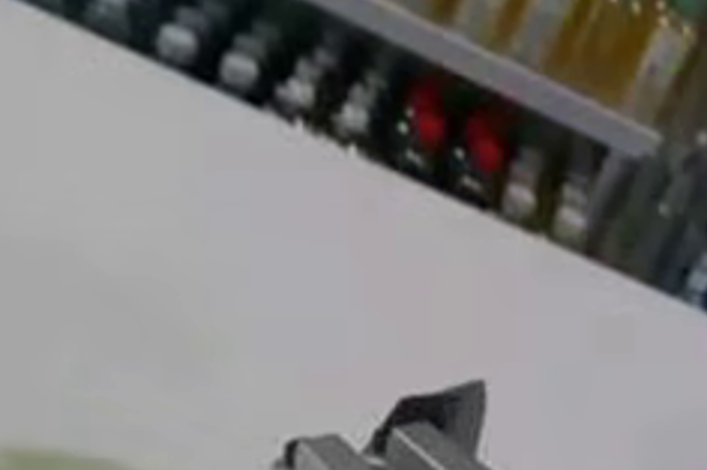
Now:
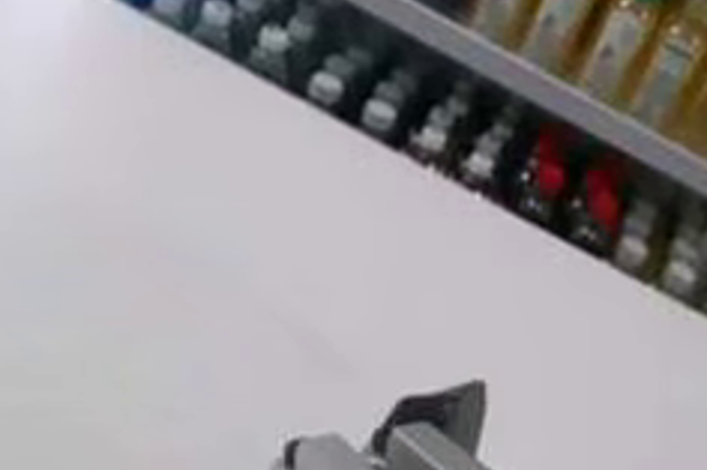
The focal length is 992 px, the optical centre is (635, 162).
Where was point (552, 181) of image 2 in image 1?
[432, 131]
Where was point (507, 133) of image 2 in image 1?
[381, 83]
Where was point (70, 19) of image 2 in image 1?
out of view
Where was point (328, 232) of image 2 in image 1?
[163, 200]
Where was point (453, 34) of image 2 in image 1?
out of view
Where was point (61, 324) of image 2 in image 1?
out of view
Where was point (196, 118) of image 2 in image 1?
out of view
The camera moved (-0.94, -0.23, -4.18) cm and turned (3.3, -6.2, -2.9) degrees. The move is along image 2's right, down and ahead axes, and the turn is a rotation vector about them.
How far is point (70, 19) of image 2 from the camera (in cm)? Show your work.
In image 1: out of view, so can't triangulate
Estimated depth ~ 59.0 cm
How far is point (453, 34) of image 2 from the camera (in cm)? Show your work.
In image 1: out of view, so can't triangulate
Estimated depth ~ 115.7 cm
